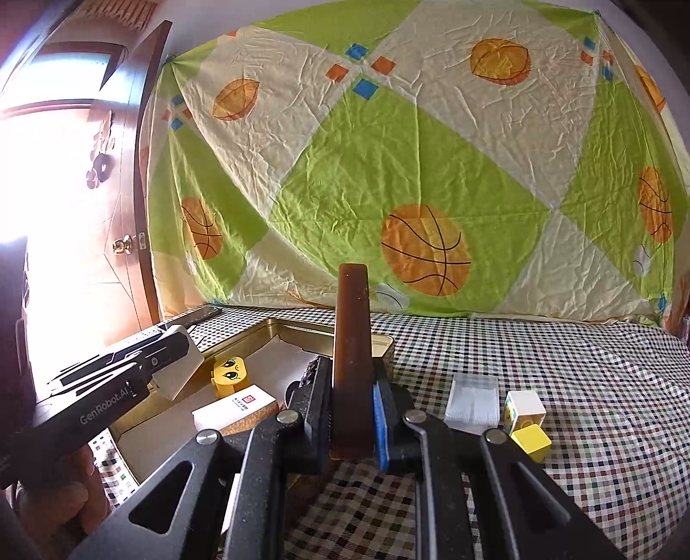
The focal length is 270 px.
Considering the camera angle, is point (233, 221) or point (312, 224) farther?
point (233, 221)

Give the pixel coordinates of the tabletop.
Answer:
[604,388]

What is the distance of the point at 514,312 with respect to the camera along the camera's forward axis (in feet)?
1.363

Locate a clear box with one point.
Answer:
[472, 403]

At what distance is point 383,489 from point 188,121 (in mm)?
841

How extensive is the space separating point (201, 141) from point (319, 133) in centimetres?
34.5

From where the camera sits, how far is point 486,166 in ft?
1.166

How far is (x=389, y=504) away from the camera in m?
0.145

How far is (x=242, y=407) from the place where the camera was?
21.7 cm

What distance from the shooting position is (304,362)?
0.346 metres

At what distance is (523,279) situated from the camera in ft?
1.273

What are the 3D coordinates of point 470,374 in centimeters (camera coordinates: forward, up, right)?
(29.7, -9.8, 15.3)

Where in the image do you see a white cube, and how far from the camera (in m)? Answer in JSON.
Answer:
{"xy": [524, 409], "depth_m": 0.181}

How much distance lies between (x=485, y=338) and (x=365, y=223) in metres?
0.280

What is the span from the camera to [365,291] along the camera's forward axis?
0.131 m

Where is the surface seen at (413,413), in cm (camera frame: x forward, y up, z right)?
(7.8, -3.8, 2.1)

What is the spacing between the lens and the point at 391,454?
0.066 meters

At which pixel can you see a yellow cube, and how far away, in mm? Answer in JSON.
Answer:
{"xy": [531, 440], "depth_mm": 151}

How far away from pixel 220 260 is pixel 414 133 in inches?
19.62

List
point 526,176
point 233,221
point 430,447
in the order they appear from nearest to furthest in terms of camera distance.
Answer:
point 430,447, point 526,176, point 233,221

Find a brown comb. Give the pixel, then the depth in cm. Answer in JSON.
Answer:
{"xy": [352, 358], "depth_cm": 10.9}

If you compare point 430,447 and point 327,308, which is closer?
point 430,447
